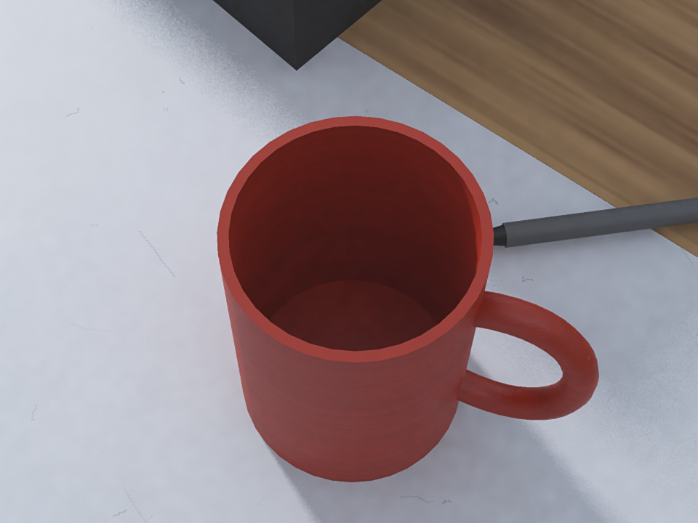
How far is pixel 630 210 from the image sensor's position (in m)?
0.454

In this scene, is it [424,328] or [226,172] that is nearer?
[424,328]

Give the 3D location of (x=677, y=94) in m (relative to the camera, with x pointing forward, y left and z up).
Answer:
(0.484, -0.119, 0.060)

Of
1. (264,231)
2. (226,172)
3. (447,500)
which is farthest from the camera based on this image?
(226,172)

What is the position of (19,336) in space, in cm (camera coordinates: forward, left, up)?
(44.1, 10.8, -2.5)

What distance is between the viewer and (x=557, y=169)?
18.51 inches

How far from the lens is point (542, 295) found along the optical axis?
0.449 meters

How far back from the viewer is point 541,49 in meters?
0.493

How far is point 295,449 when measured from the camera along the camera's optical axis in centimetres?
40.5

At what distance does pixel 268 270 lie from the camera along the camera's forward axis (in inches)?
16.16

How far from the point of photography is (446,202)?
372mm

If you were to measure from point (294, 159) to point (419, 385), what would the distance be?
0.070 m

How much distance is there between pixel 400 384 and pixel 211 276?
12.2cm

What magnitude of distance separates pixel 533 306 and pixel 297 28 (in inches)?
6.36

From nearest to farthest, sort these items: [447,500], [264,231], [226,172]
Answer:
[264,231]
[447,500]
[226,172]

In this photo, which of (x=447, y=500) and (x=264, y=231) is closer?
(x=264, y=231)

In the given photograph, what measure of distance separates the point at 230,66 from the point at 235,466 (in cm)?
15.1

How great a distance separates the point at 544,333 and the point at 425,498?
0.303 ft

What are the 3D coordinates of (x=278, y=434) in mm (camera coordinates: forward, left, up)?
(404, 21, -52)

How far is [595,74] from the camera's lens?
48.8cm

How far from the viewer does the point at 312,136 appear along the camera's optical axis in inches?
14.20

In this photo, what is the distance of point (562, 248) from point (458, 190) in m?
0.108

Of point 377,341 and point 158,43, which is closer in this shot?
point 377,341
